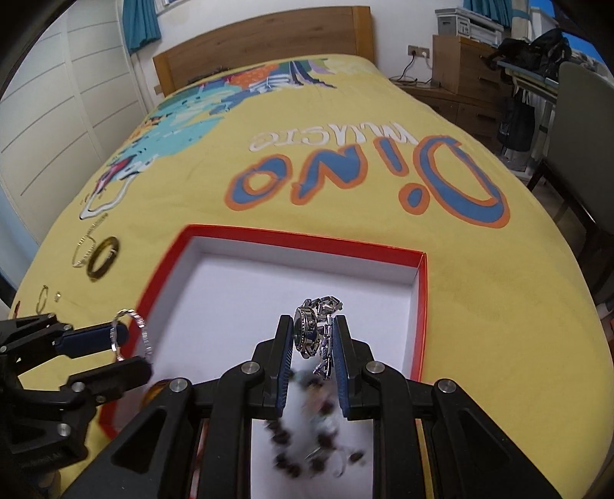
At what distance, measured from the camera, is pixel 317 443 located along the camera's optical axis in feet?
0.38

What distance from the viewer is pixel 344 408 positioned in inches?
2.71

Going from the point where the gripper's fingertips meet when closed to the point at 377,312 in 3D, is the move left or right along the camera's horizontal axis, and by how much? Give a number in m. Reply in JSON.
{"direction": "right", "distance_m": 0.047}

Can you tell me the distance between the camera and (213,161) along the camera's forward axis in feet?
1.16

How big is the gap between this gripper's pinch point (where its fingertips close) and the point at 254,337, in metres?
0.06

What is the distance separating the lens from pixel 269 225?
9.23 inches

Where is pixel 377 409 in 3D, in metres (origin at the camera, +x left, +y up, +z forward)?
(-0.021, -0.049, 0.065)

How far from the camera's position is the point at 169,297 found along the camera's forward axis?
0.19m

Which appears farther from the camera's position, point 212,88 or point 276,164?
point 212,88

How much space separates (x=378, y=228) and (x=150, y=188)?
391 millimetres

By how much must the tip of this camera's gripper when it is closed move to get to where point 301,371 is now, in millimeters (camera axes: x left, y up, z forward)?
(9, -38, 19)

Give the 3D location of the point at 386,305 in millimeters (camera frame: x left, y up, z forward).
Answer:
(-56, -33, 170)

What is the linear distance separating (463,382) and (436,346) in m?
0.04

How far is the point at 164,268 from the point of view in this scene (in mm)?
181

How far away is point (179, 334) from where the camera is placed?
0.580ft

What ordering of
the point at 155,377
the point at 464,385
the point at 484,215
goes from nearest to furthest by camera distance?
the point at 464,385 → the point at 155,377 → the point at 484,215

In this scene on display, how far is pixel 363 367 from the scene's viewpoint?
79 mm

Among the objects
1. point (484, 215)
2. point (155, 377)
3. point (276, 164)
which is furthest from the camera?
point (276, 164)

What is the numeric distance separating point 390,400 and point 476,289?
150 millimetres

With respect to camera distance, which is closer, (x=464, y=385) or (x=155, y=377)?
(x=464, y=385)

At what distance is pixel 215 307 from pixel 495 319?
0.23 m

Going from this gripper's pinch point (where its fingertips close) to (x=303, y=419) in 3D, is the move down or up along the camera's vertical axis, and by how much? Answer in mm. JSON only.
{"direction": "down", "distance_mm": 66}

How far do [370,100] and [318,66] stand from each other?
65.9 cm

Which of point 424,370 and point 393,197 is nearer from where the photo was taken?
point 424,370

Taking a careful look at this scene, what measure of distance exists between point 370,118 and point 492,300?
0.42m

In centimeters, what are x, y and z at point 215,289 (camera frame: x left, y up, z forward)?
(8.7, -2.5, 20.1)

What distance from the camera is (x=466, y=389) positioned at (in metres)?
0.12
